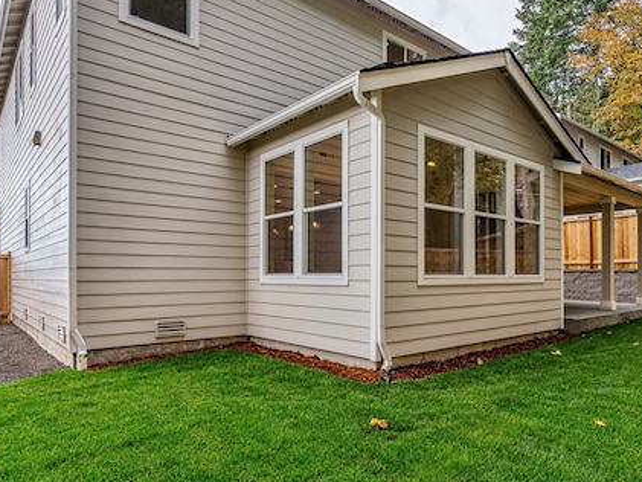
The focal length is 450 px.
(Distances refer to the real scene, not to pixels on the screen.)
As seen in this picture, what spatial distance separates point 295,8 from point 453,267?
4828mm

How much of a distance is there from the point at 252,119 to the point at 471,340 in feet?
14.1

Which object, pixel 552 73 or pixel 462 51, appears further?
pixel 552 73

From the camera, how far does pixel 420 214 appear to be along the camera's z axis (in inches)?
191

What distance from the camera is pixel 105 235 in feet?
17.8

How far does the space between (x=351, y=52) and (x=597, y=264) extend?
8569 mm

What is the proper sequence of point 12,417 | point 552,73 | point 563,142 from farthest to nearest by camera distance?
point 552,73 > point 563,142 > point 12,417

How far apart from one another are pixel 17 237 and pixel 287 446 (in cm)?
907

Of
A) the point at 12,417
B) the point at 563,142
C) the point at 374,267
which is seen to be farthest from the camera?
the point at 563,142

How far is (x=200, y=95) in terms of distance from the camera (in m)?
6.26

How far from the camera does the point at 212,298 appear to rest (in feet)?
20.1

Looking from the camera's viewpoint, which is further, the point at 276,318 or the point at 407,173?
the point at 276,318

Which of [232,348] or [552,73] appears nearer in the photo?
[232,348]

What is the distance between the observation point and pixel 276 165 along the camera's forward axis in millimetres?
5935

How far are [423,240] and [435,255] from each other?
286 mm

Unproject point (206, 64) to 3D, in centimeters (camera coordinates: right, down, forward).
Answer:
(-149, -234, 636)

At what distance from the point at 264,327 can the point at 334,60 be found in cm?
459

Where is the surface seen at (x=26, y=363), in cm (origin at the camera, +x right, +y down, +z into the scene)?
(-344, 147, 572)

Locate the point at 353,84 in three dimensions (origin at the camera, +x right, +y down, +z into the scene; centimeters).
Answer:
(32, -146, 431)

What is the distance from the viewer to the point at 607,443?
260 centimetres

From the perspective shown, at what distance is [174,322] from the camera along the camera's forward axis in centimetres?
580

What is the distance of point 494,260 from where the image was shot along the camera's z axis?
18.7 feet

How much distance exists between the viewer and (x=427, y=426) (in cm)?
305
